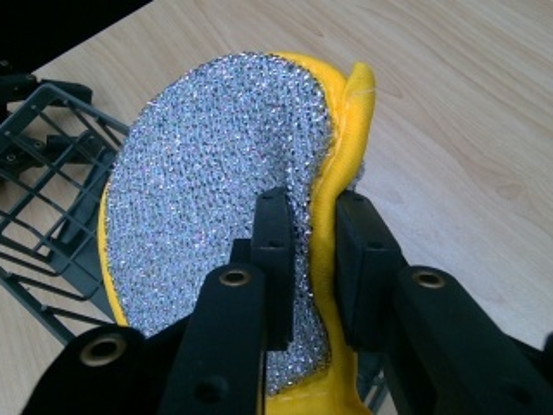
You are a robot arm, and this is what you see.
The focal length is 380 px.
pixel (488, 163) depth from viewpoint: 25.3 cm.
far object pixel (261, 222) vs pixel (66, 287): Pixel (66, 287).
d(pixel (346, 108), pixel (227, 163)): 3.4 cm.
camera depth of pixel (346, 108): 9.4 cm.
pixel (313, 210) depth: 9.2 cm.
